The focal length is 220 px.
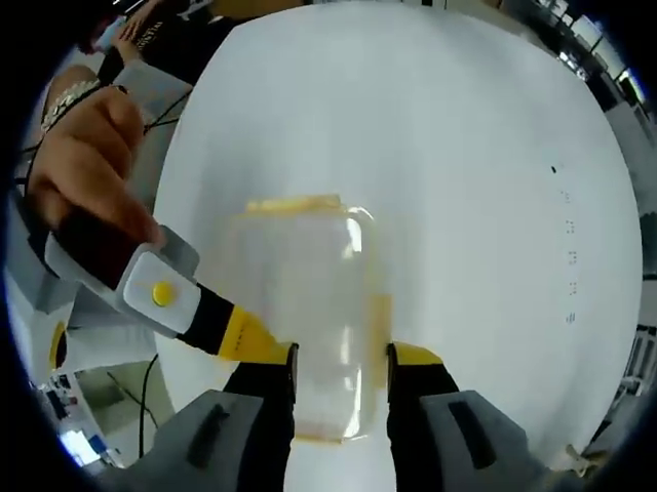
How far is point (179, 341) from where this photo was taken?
0.702ft

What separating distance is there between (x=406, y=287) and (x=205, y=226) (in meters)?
0.23

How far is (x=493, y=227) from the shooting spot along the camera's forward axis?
0.604ft

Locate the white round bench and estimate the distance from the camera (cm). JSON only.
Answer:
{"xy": [462, 154], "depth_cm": 19.4}

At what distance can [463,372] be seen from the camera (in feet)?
0.57

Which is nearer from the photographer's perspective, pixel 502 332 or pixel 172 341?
pixel 502 332

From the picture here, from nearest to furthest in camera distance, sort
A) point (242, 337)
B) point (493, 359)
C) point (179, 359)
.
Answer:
point (242, 337) → point (493, 359) → point (179, 359)

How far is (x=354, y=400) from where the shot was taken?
0.606ft

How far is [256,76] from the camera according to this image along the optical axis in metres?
0.24

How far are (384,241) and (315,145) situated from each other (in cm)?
12.5

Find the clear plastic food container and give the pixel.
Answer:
(308, 308)

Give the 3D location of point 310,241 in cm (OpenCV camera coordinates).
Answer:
(-2.5, -0.8, 20.5)

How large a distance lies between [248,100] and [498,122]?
1.124ft

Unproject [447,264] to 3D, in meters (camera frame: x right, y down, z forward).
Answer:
(0.104, 0.015, 0.188)

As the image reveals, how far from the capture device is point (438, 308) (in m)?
0.18

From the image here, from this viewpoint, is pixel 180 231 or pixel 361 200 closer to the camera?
pixel 361 200

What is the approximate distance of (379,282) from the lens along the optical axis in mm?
194

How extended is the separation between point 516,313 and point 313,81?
0.38 m

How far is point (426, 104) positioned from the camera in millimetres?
204
